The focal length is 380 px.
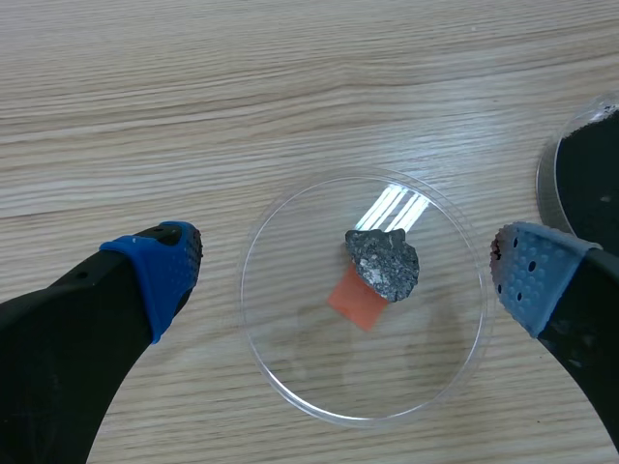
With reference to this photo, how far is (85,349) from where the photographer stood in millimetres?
73

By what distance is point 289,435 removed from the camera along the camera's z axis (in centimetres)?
13.2

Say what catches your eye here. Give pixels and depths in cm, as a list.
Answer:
- mineral (384, 264): 13.9 cm
- petri dish (281, 367): 13.8 cm

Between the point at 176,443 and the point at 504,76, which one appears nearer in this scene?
the point at 176,443

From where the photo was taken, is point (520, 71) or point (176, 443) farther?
point (520, 71)

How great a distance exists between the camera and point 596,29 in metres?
0.174

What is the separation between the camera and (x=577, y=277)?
3.22 inches

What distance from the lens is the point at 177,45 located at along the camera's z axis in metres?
0.172

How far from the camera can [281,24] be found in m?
0.175

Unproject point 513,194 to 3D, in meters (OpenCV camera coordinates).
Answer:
(0.081, -0.018, 0.154)

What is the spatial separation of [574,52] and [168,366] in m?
0.219

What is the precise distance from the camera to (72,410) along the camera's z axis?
0.069 metres

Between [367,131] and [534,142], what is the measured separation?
0.071 m

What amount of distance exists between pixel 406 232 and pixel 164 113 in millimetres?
114

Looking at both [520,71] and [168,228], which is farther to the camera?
[520,71]

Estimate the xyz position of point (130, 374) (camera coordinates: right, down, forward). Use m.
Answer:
(-0.066, 0.049, 0.137)

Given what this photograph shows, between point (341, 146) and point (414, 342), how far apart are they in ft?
0.274

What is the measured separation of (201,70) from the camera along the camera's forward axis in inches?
6.63
